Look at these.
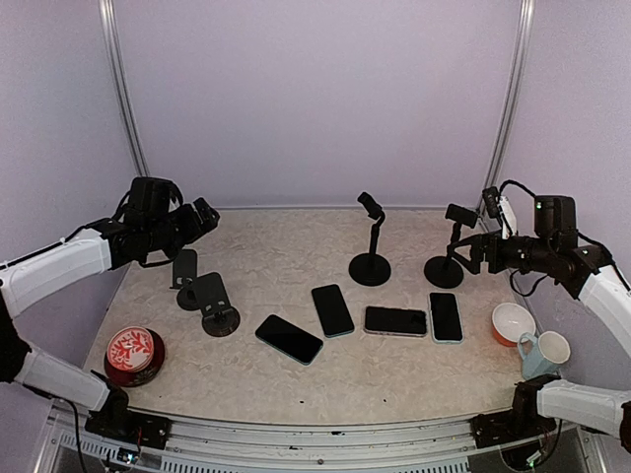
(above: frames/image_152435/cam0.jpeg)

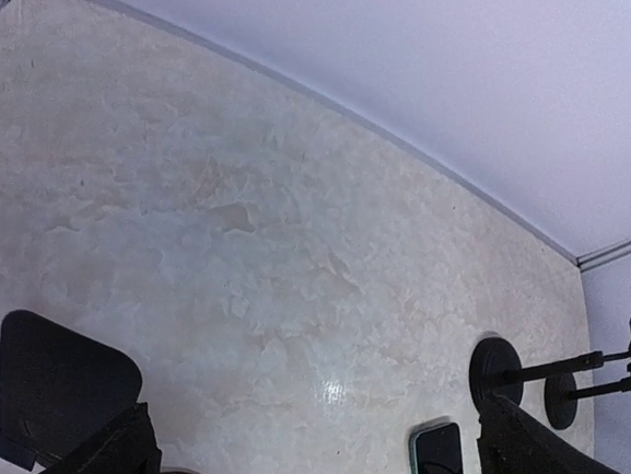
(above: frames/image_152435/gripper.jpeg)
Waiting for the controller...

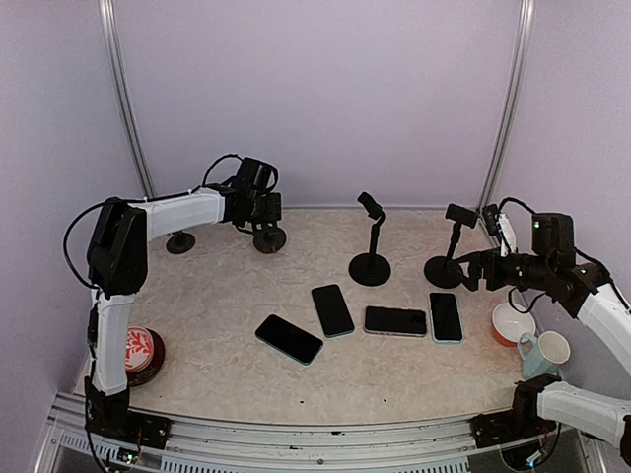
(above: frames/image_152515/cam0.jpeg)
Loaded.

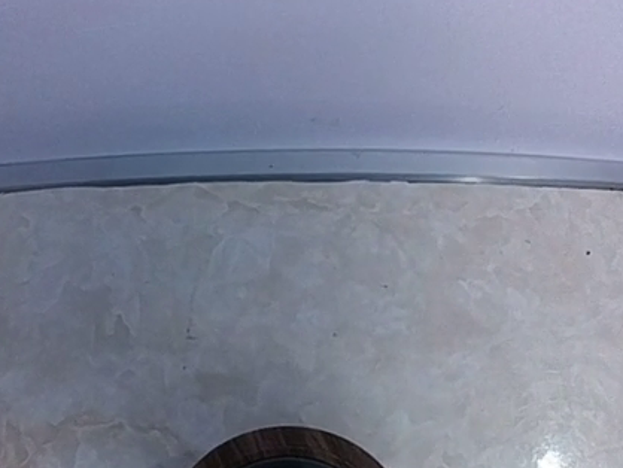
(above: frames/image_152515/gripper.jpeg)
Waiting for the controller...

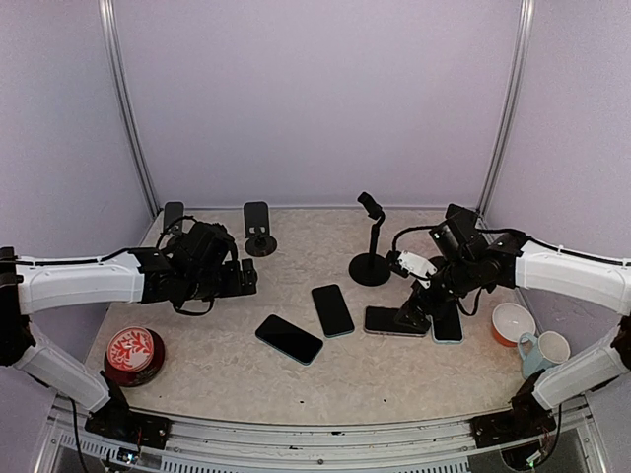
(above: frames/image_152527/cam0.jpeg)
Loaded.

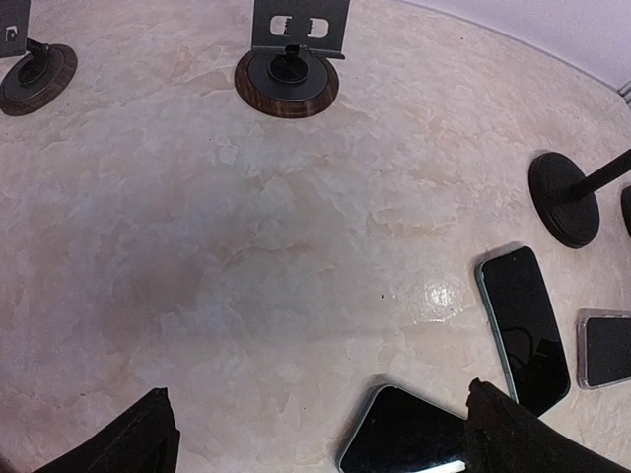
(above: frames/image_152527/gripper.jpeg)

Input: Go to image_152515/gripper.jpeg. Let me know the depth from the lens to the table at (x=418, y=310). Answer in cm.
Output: 27.1 cm
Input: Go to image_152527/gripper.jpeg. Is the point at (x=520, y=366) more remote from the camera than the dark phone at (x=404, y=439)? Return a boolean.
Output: true
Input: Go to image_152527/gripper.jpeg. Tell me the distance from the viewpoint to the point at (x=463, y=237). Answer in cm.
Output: 27.3 cm
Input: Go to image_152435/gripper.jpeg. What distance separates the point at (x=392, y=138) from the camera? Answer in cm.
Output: 53.1 cm
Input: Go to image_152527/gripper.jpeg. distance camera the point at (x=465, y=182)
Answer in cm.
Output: 29.4 cm
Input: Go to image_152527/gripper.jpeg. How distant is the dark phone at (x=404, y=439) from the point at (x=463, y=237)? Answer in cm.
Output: 16.5 cm
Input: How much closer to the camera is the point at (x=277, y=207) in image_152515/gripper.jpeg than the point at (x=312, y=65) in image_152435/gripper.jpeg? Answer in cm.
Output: 15.0 cm
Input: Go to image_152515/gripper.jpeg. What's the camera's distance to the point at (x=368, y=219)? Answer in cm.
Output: 29.8 cm
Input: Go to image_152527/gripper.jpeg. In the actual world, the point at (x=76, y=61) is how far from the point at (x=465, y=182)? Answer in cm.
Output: 39.2 cm
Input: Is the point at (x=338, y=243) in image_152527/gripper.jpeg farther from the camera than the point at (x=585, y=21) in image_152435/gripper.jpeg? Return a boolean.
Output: false
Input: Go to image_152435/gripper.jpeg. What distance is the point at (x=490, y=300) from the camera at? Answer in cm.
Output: 49.6 cm
